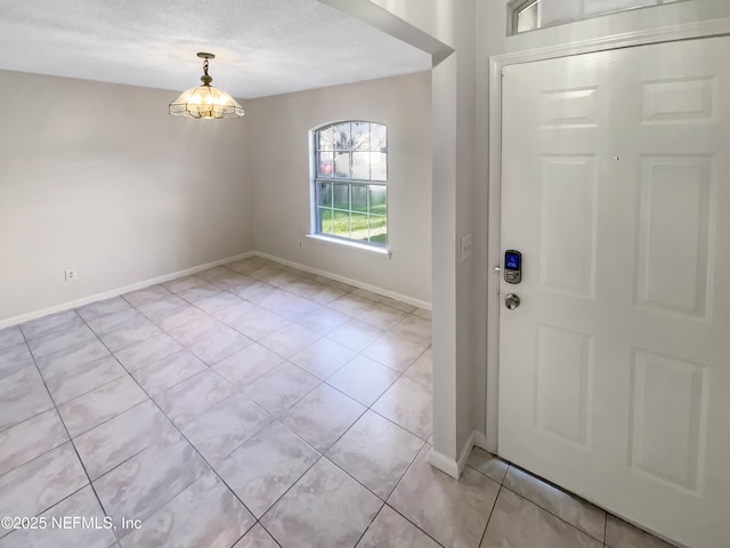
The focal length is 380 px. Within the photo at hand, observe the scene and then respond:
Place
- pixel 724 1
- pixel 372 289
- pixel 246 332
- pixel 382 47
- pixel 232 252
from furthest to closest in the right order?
1. pixel 232 252
2. pixel 372 289
3. pixel 246 332
4. pixel 382 47
5. pixel 724 1

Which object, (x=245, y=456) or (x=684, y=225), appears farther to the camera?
(x=245, y=456)

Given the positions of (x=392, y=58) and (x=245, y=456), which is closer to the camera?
(x=245, y=456)

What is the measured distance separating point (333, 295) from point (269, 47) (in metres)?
2.59

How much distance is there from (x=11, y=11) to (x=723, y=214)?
3.53 metres

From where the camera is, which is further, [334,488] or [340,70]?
[340,70]

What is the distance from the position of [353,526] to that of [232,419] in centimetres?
108

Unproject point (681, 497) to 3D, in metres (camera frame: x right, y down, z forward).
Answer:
(1.24, 0.88, 1.51)

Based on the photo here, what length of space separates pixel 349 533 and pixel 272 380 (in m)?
1.37

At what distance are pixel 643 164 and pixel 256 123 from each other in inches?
204

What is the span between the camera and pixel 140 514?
177 centimetres

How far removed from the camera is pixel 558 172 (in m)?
1.59

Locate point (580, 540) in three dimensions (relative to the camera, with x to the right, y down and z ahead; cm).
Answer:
(89, 111, 159)

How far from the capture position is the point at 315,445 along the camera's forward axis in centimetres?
218

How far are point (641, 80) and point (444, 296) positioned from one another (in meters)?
1.09

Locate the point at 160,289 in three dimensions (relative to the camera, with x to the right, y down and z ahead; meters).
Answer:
(-2.54, 0.19, 4.77)

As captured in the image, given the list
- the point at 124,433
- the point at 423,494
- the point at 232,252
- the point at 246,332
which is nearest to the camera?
the point at 423,494

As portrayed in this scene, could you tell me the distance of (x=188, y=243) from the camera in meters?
5.22

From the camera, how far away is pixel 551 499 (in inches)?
70.2

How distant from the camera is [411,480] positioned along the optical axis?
1.92 m

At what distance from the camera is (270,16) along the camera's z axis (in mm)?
2262

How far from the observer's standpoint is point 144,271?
482cm

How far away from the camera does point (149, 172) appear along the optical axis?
15.3 ft
